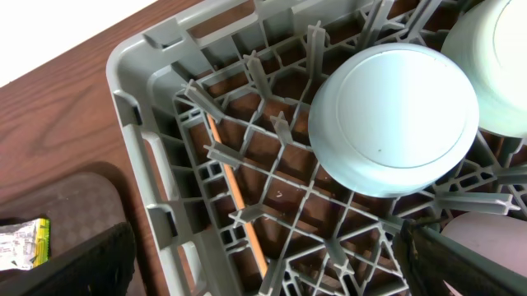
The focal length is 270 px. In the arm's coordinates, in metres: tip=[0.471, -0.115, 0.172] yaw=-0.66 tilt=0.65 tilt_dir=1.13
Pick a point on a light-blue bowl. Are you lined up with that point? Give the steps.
Light-blue bowl: pixel (394, 119)
Going straight down, the gripper lands at: (290, 217)
Error right in the picture ≈ 0.074 m
Error up in the picture ≈ 0.069 m
Picture right, in the arm's axes = (cos(yaw), sin(yaw)) = (cos(-0.66), sin(-0.66)) = (0.790, -0.613)
Picture up, in the arm's axes = (-sin(yaw), cos(yaw)) = (0.613, 0.790)
Move = error right * picture right + error up * picture up = 0.074 * (0.790, -0.613) + 0.069 * (0.613, 0.790) = (0.101, 0.009) m
Goal = tip + move = (0.471, -0.115) + (0.101, 0.009) = (0.572, -0.106) m
Length of the move = sqrt(0.101^2 + 0.009^2) = 0.101 m
Lined up (within 0.02 m)? 0.101 >= 0.02, so no
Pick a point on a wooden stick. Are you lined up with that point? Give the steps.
Wooden stick: pixel (239, 197)
Going straight down, the gripper lands at: (290, 217)
Error right in the picture ≈ -0.048 m
Error up in the picture ≈ 0.019 m
Picture right, in the arm's axes = (cos(yaw), sin(yaw)) = (cos(-0.66), sin(-0.66)) = (0.790, -0.613)
Picture up, in the arm's axes = (-sin(yaw), cos(yaw)) = (0.613, 0.790)
Move = error right * picture right + error up * picture up = -0.048 * (0.790, -0.613) + 0.019 * (0.613, 0.790) = (-0.026, 0.044) m
Goal = tip + move = (0.471, -0.115) + (-0.026, 0.044) = (0.445, -0.071) m
Length of the move = sqrt((-0.026)^2 + 0.044^2) = 0.051 m
Lined up (within 0.02 m)? 0.051 >= 0.02, so no
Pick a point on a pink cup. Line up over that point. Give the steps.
Pink cup: pixel (486, 234)
Going straight down, the gripper lands at: (290, 217)
Error right in the picture ≈ 0.140 m
Error up in the picture ≈ -0.006 m
Picture right, in the arm's axes = (cos(yaw), sin(yaw)) = (cos(-0.66), sin(-0.66)) = (0.790, -0.613)
Picture up, in the arm's axes = (-sin(yaw), cos(yaw)) = (0.613, 0.790)
Move = error right * picture right + error up * picture up = 0.140 * (0.790, -0.613) + (-0.006) * (0.613, 0.790) = (0.107, -0.091) m
Goal = tip + move = (0.471, -0.115) + (0.107, -0.091) = (0.578, -0.206) m
Length of the move = sqrt(0.107^2 + (-0.091)^2) = 0.140 m
Already lined up (within 0.02 m)? 0.140 >= 0.02, so no
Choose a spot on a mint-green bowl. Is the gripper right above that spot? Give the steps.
Mint-green bowl: pixel (506, 67)
Going straight down, the gripper lands at: (290, 217)
Error right in the picture ≈ 0.147 m
Error up in the picture ≈ 0.103 m
Picture right, in the arm's axes = (cos(yaw), sin(yaw)) = (cos(-0.66), sin(-0.66)) = (0.790, -0.613)
Picture up, in the arm's axes = (-sin(yaw), cos(yaw)) = (0.613, 0.790)
Move = error right * picture right + error up * picture up = 0.147 * (0.790, -0.613) + 0.103 * (0.613, 0.790) = (0.179, -0.009) m
Goal = tip + move = (0.471, -0.115) + (0.179, -0.009) = (0.650, -0.124) m
Length of the move = sqrt(0.179^2 + (-0.009)^2) = 0.179 m
Lined up (within 0.02 m)? 0.179 >= 0.02, so no
